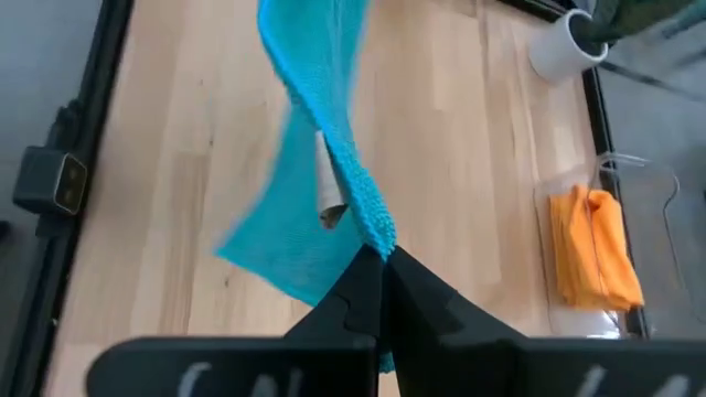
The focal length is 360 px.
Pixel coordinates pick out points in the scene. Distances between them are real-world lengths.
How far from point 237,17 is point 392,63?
0.678ft

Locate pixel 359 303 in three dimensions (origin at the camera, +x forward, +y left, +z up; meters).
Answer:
(0.067, -0.001, -0.020)

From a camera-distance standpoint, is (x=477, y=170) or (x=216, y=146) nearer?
(x=216, y=146)

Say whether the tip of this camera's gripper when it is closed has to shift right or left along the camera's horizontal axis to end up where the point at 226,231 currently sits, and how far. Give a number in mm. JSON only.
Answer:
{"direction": "left", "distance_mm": 137}

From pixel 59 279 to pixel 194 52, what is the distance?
0.847ft

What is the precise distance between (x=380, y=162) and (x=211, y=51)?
232 mm

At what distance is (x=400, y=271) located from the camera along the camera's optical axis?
0.274ft

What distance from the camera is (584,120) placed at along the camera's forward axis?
635mm

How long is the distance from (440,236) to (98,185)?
374 millimetres

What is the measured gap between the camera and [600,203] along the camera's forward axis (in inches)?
18.62

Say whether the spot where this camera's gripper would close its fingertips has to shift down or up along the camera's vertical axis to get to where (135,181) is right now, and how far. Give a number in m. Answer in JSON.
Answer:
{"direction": "up", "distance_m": 0.036}

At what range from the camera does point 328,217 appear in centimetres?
11.7

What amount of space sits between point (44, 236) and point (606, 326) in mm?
693

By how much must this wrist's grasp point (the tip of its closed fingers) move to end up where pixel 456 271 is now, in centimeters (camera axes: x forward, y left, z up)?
(34.5, -12.1, -7.3)

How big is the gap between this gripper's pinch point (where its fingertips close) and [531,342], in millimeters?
74

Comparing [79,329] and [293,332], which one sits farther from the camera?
[79,329]

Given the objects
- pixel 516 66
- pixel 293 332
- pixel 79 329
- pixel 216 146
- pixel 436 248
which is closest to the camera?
pixel 293 332

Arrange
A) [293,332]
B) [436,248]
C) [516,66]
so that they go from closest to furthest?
[293,332] < [436,248] < [516,66]

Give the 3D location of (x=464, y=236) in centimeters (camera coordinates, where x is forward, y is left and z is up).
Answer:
(47.3, -14.8, -4.9)

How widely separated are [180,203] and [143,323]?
113mm

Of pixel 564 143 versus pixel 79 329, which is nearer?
pixel 79 329

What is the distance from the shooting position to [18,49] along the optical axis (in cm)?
32.5

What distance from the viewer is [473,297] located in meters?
0.46

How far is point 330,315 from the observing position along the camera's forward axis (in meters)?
0.06

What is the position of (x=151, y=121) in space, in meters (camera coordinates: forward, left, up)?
(0.358, 0.202, 0.078)

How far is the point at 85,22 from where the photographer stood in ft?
1.15

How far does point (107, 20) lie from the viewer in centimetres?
36.0
